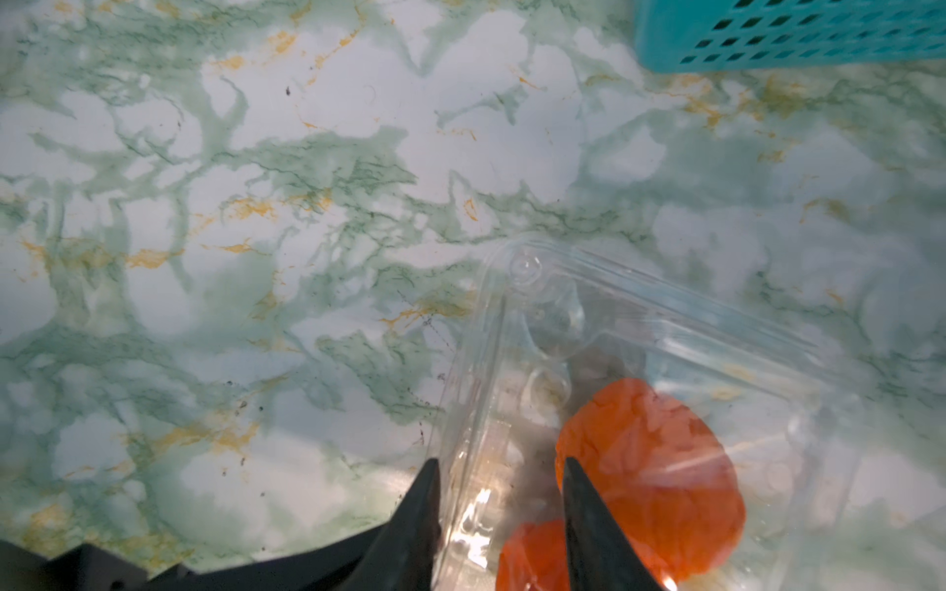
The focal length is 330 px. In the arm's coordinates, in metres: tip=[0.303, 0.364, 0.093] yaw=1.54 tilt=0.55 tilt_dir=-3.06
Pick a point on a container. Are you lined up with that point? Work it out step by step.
Container: at (576, 323)
Going straight down, the gripper lands at: (502, 404)
Offset right in the image: about 0.040 m
Offset up in the image: about 0.040 m
Image right, in the arm's axes = (cos(yaw), sin(yaw)) = (cos(1.54), sin(1.54)) = (0.031, 1.000)
Image up, in the arm's axes = (-sin(yaw), cos(yaw)) = (-1.000, 0.031)
Move = offset right * image right + offset up * image up = 0.040 * (0.031, 1.000) + 0.040 * (-1.000, 0.031) = (-0.039, 0.041) m
Target = tip + move = (0.303, 0.364) + (-0.039, 0.041) = (0.264, 0.405) m
Distance to move = sqrt((-0.039)^2 + 0.041^2) = 0.057 m
Lined up (within 0.02 m)? 0.057 >= 0.02, so no
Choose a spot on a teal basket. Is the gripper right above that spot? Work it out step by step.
Teal basket: at (694, 35)
Going straight down, the gripper lands at: (502, 404)
Offset right in the image: about 0.080 m
Offset up in the image: about 0.153 m
Image right, in the arm's axes = (cos(yaw), sin(yaw)) = (cos(1.54), sin(1.54)) = (0.031, 1.000)
Image up, in the arm's axes = (-sin(yaw), cos(yaw)) = (-1.000, 0.031)
Move = offset right * image right + offset up * image up = 0.080 * (0.031, 1.000) + 0.153 * (-1.000, 0.031) = (-0.151, 0.085) m
Target = tip + move = (0.303, 0.364) + (-0.151, 0.085) = (0.152, 0.449) m
Distance to move = sqrt((-0.151)^2 + 0.085^2) = 0.173 m
Lined up (within 0.02 m)? 0.173 >= 0.02, so no
